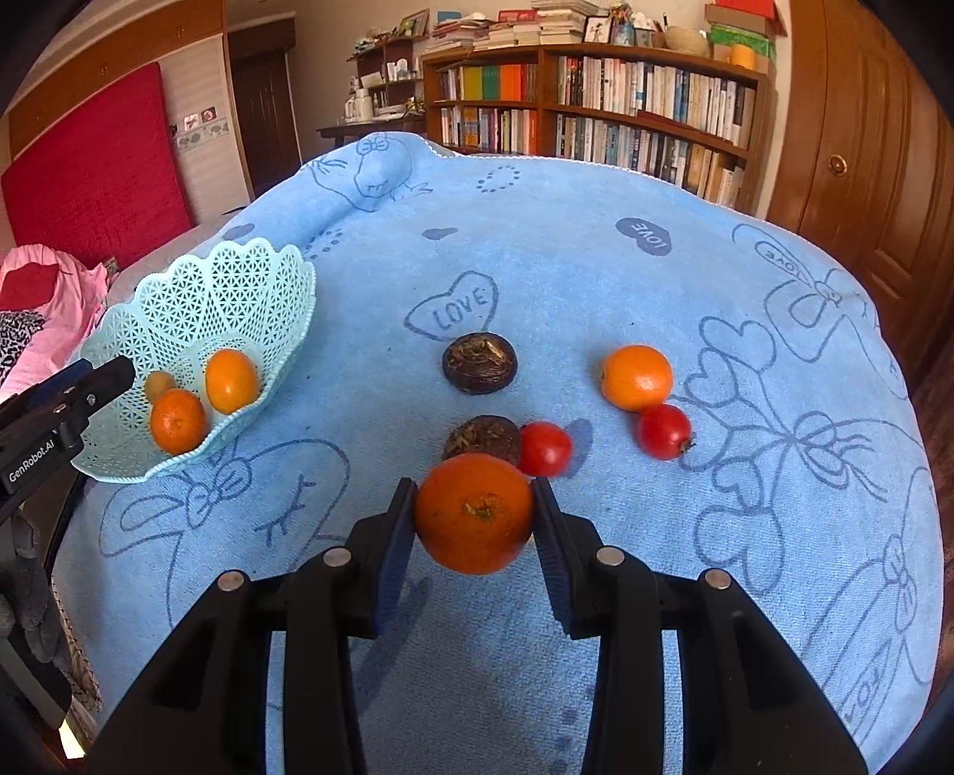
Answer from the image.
what is distance of the basket @ x=246, y=297 to the camera
Use cm.
25.1 centimetres

What's the camera's distance to the orange @ x=475, y=501? Use cm.
10.2 centimetres

Width across the orange @ x=475, y=501, please. Use cm.
3.5 centimetres

